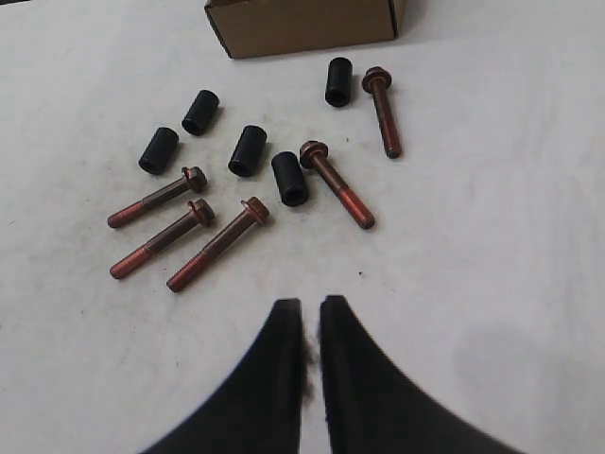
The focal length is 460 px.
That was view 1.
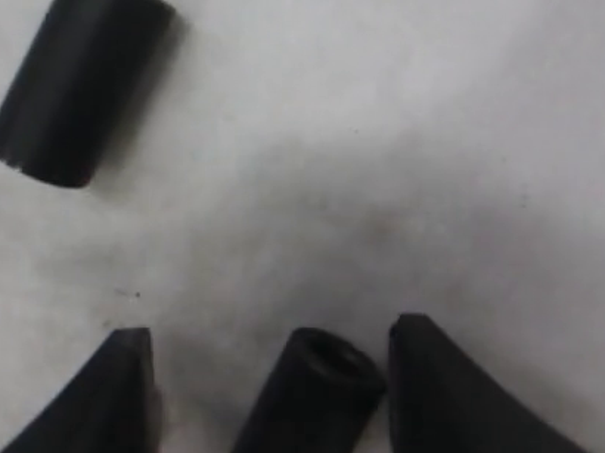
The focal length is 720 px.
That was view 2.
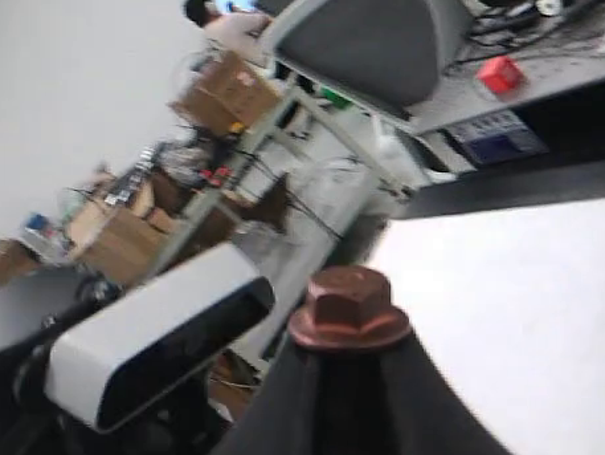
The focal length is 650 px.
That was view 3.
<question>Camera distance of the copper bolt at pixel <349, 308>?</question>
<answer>10.2 cm</answer>
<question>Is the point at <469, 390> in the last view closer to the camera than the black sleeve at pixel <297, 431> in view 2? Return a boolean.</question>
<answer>false</answer>
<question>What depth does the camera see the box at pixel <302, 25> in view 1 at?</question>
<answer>34.0 cm</answer>
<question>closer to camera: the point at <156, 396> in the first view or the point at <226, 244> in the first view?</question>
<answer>the point at <156, 396> in the first view</answer>
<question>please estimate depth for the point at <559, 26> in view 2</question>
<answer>11.2 cm</answer>
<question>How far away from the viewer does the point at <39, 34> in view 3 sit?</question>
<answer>288.3 cm</answer>
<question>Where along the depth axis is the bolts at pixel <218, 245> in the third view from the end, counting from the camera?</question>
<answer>25.8 cm</answer>
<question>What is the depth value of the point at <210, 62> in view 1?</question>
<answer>37.8 cm</answer>
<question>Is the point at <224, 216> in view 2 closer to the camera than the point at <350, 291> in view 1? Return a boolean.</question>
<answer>true</answer>
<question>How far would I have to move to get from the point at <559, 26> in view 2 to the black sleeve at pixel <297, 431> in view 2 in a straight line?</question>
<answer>7.4 cm</answer>
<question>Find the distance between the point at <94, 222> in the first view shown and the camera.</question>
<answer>30.5 cm</answer>
